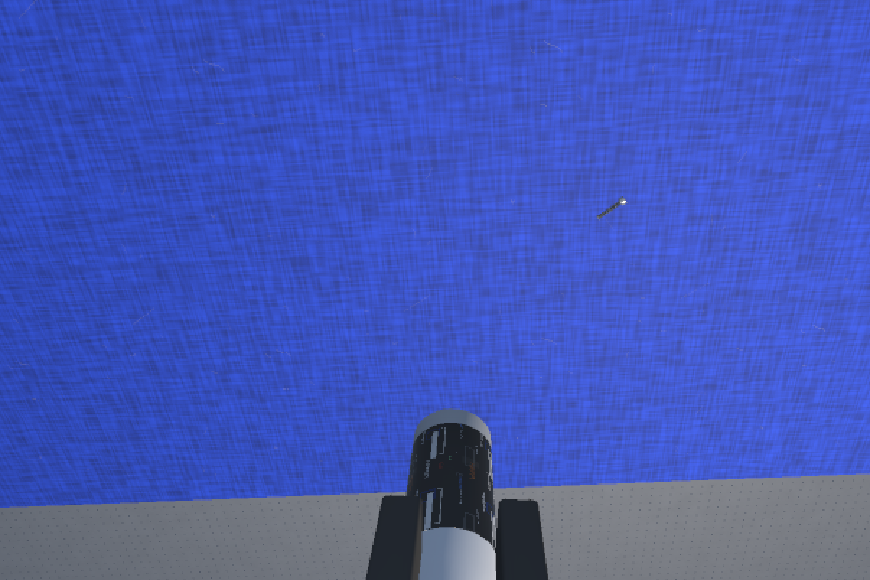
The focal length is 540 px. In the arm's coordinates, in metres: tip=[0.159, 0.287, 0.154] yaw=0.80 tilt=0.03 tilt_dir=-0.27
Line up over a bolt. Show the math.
Bolt: at (615, 205)
Going straight down, the gripper lands at: (465, 201)
Gap right in the image ≈ 0.085 m
Gap up in the image ≈ 0.002 m
Image right, in the arm's axes = (cos(yaw), sin(yaw)) = (cos(0.80), sin(0.80)) = (0.697, 0.717)
Image up, in the arm's axes = (-sin(yaw), cos(yaw)) = (-0.717, 0.697)
Move = gap right × image right + gap up × image up = 0.085 × (0.697, 0.717) + 0.002 × (-0.717, 0.697) = (0.058, 0.062) m
Target = tip + move = (0.159, 0.287) + (0.058, 0.062) = (0.217, 0.349) m
Distance to move = √(0.058² + 0.062²) = 0.085 m
Already lined up (within 0.02 m)? 0.085 ≥ 0.02, so no
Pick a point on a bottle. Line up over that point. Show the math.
Bottle: at (453, 527)
Going straight down, the gripper lands at: (465, 201)
Gap right in the image ≈ -0.002 m
Gap up in the image ≈ -0.147 m
Image right, in the arm's axes = (cos(yaw), sin(yaw)) = (cos(0.80), sin(0.80)) = (0.697, 0.717)
Image up, in the arm's axes = (-sin(yaw), cos(yaw)) = (-0.717, 0.697)
Move = gap right × image right + gap up × image up = -0.002 × (0.697, 0.717) + (-0.147) × (-0.717, 0.697) = (0.104, -0.104) m
Target = tip + move = (0.159, 0.287) + (0.104, -0.104) = (0.263, 0.183) m
Distance to move = √(0.104² + (-0.104)²) = 0.147 m
Already lined up (within 0.02 m)? 0.147 ≥ 0.02, so no
